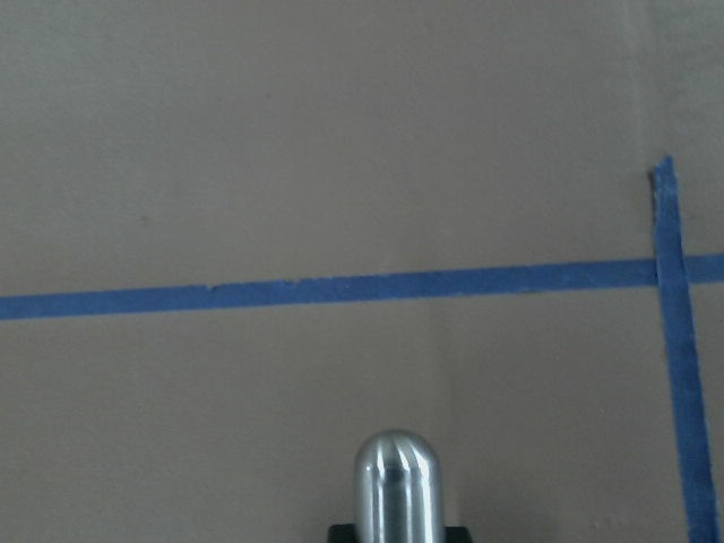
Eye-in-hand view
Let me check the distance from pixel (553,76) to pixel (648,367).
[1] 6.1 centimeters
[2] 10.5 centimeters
[2] 10.5 centimeters
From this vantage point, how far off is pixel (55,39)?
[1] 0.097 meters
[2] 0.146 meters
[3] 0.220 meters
[3] 0.220 meters
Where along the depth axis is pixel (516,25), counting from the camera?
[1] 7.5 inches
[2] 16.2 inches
[1] 7.5 inches
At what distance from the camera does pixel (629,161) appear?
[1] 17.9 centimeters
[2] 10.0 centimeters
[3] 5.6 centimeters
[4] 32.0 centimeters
[1] 17.9 centimeters
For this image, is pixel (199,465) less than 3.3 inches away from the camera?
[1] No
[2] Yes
[1] No
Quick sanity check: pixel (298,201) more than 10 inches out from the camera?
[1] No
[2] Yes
[1] No
